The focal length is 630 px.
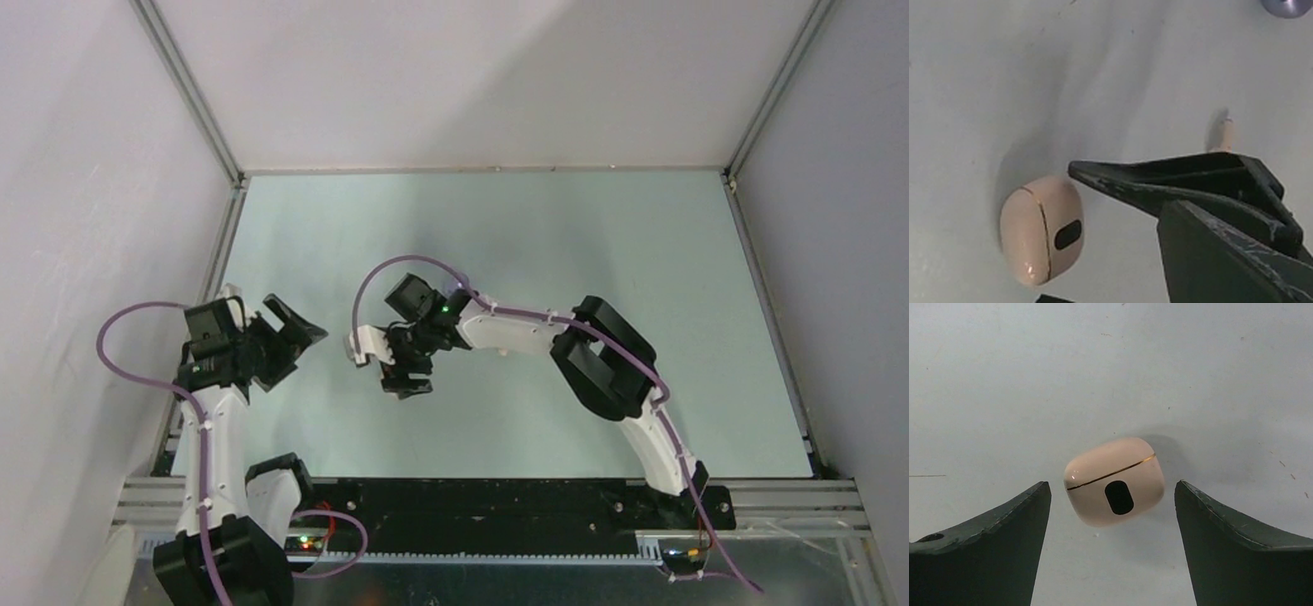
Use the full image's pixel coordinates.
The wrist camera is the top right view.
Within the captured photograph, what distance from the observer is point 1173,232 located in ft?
0.457

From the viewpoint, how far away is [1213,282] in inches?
4.57

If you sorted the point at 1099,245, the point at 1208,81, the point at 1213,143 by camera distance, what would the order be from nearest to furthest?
the point at 1099,245, the point at 1208,81, the point at 1213,143

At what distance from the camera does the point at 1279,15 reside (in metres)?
0.405

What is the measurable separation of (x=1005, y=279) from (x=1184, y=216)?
206 mm

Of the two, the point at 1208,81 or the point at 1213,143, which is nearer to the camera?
the point at 1208,81

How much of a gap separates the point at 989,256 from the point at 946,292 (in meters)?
0.028

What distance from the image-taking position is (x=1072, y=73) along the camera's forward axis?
1.020 feet

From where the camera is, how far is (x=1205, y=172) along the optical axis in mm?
289

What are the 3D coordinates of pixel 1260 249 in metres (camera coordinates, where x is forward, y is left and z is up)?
(0.117, -0.025, -0.017)

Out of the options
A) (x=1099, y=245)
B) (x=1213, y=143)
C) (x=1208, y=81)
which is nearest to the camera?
(x=1099, y=245)

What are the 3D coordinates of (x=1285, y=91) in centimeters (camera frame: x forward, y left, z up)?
(46.9, -12.0, 4.2)

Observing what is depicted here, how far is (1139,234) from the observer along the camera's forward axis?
0.393 meters

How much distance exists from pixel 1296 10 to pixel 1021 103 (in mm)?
198

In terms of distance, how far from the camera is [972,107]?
272mm

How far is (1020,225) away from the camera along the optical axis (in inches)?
11.79

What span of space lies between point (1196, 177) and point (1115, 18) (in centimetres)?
9.3

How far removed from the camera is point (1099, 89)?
32.8 cm

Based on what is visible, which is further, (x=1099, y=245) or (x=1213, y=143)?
(x=1213, y=143)

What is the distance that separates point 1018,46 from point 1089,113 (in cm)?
6.3

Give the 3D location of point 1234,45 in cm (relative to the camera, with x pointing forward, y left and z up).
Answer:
(40.4, -7.3, 6.6)

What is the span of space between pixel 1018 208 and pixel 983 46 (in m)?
0.080
